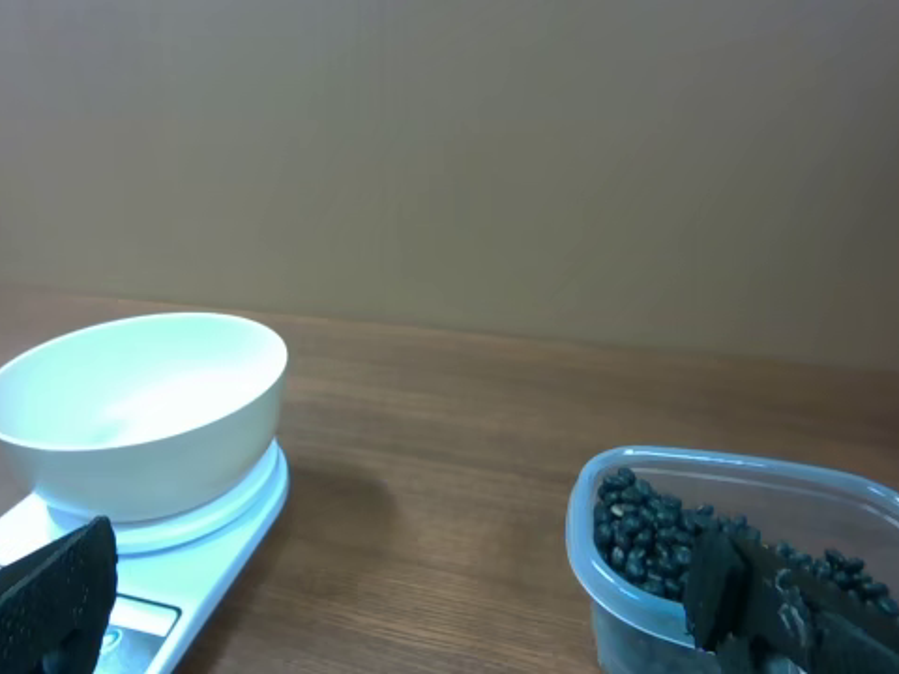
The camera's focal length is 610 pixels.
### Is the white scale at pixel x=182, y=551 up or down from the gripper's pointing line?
down

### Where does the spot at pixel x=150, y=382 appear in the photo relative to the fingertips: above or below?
above

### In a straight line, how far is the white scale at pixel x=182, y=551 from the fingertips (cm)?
about 27.1 cm

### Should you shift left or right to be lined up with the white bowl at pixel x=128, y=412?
left

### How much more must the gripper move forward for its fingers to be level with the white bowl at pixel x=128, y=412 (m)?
about 0.272 m

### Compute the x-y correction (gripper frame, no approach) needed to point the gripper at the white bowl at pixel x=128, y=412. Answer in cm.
19.1 cm left, then 14.3 cm down

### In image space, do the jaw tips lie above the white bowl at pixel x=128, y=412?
no

